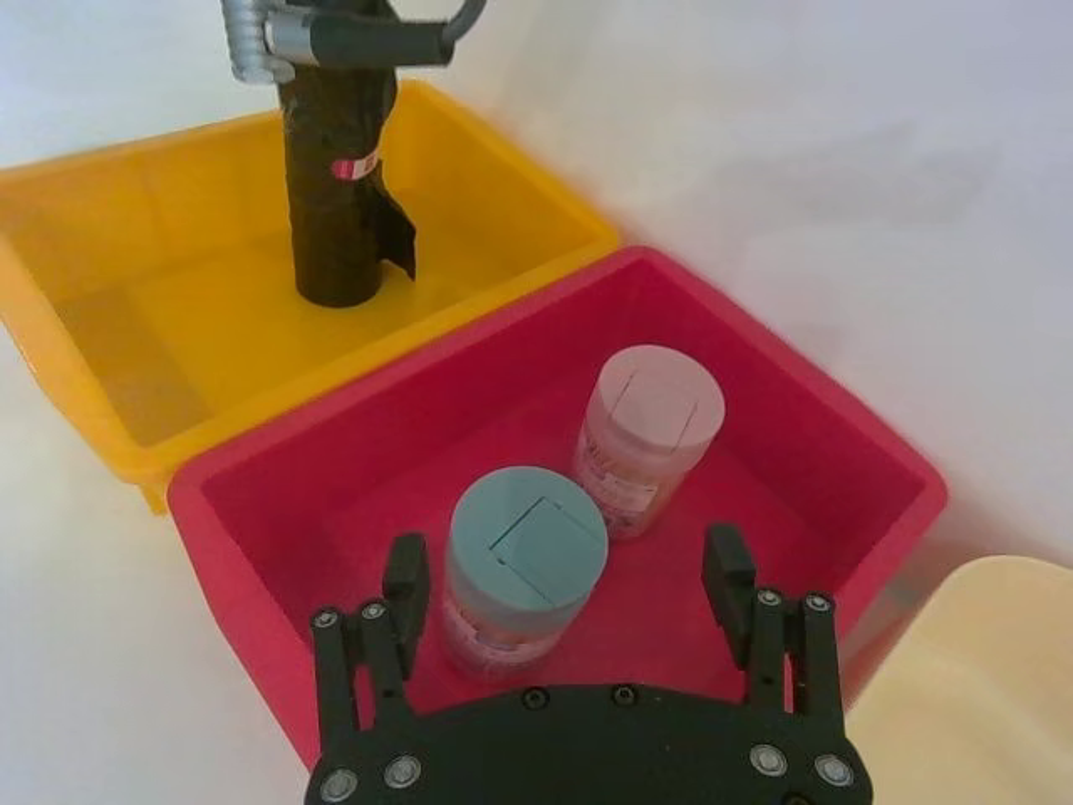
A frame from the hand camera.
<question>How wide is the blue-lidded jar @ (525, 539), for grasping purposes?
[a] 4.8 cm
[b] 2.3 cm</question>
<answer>a</answer>
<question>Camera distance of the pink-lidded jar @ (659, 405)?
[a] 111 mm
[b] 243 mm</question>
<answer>b</answer>
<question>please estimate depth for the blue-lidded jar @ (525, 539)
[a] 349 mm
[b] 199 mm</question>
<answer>b</answer>
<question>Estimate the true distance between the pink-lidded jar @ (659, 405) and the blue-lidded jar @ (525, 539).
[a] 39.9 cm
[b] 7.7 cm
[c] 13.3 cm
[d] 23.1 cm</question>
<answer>b</answer>
